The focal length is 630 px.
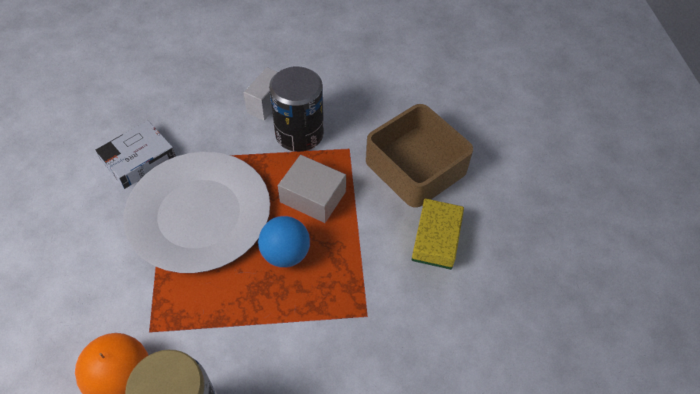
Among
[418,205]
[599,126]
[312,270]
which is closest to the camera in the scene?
[312,270]

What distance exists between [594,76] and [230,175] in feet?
2.034

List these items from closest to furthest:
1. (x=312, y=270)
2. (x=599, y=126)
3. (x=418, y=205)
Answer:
(x=312, y=270) → (x=418, y=205) → (x=599, y=126)

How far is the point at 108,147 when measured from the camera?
91.4 cm

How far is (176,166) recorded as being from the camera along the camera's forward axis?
2.999 ft

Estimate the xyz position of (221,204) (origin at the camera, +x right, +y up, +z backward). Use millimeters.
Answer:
(-181, -10, -889)

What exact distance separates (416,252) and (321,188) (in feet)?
0.511

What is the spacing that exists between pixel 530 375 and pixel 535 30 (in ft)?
2.050

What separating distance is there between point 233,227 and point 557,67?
0.602 metres

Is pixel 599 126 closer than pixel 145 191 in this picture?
No

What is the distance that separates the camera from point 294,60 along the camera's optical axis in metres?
1.060

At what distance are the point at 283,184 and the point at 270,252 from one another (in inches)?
4.31

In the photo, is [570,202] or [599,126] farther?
[599,126]

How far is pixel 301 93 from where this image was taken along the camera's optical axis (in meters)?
0.867

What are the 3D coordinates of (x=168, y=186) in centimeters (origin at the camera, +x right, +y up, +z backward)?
(-25.9, 1.5, -90.1)

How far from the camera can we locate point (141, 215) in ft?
2.848

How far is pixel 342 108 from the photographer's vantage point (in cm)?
100.1

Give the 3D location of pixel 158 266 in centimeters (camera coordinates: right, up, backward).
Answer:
(-24.8, -9.0, -81.9)

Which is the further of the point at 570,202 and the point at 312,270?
the point at 570,202

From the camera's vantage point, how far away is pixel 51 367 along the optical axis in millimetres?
758

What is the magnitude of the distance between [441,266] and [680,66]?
23.02 inches

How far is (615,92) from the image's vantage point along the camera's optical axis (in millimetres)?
1031

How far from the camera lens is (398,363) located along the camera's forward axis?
2.523 feet
